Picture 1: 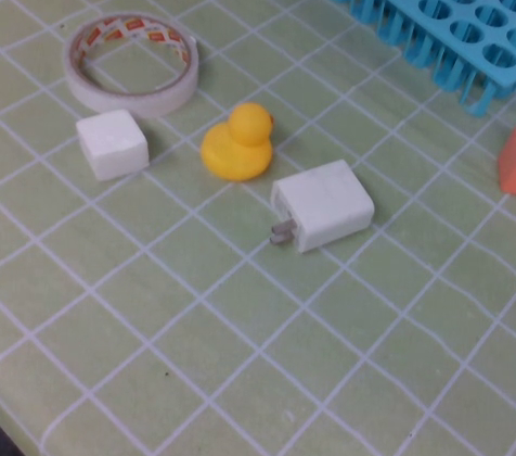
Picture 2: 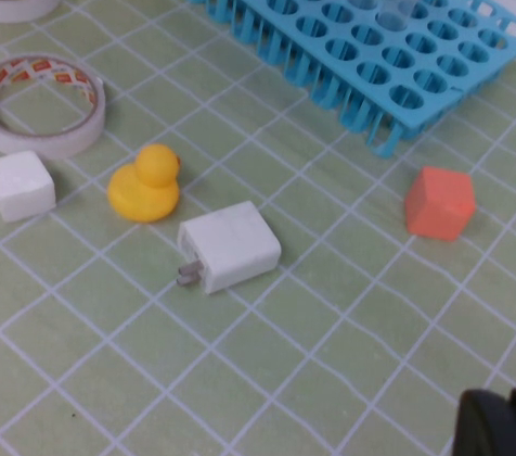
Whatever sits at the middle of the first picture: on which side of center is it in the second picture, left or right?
left
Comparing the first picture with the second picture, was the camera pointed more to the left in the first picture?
yes
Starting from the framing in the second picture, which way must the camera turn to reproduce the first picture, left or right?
left
